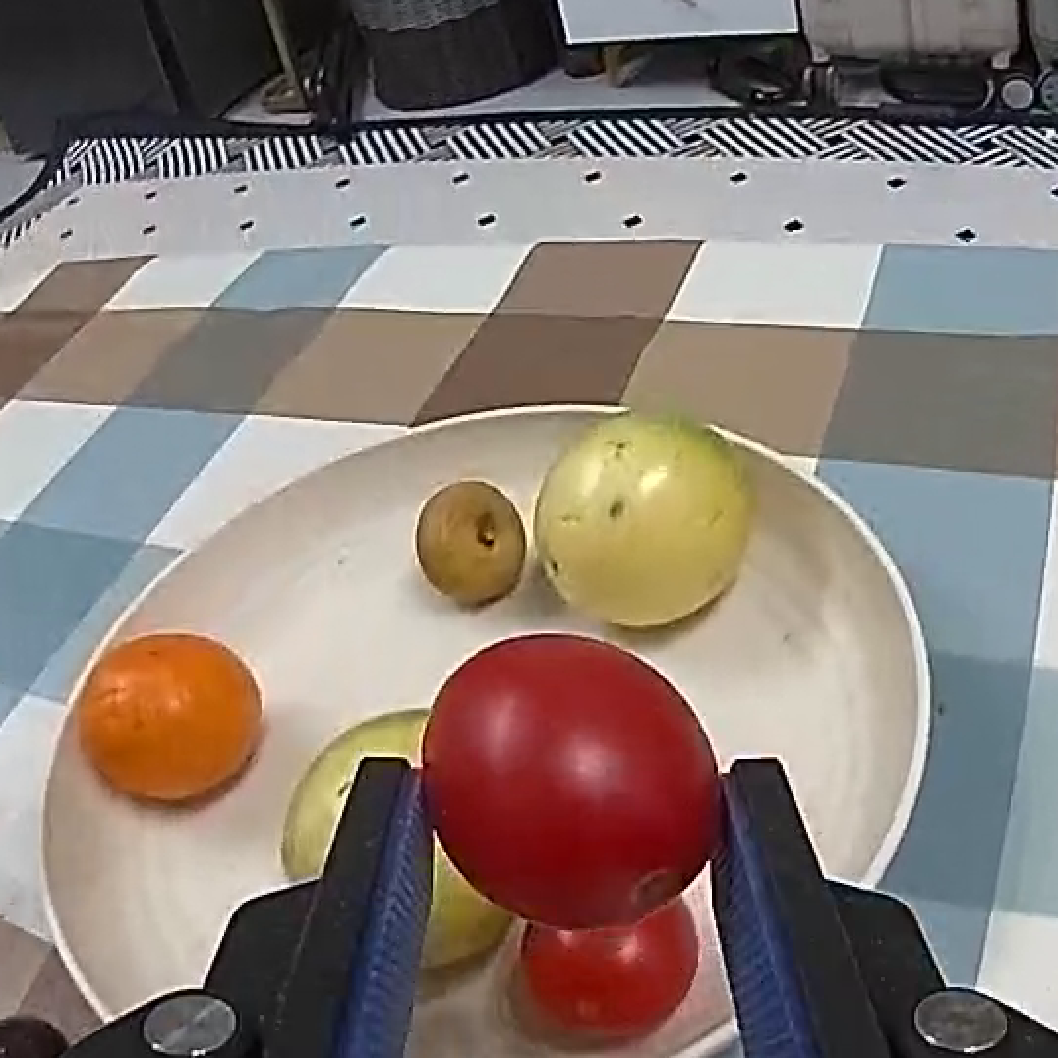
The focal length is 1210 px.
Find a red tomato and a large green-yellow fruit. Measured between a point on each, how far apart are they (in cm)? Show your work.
Red tomato: pixel (569, 779), depth ≈ 11.7 cm
Large green-yellow fruit: pixel (646, 504), depth ≈ 30.7 cm
Offset across the image ≈ 3.4 cm
Depth offset = 30.7 - 11.7 = 19.0 cm
Straight-line distance = √(offset across the image² + depth offset²) = √(3.4² + 19.0²) = 19.3 cm
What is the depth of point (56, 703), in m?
0.376
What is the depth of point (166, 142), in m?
2.356
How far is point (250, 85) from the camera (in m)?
2.358
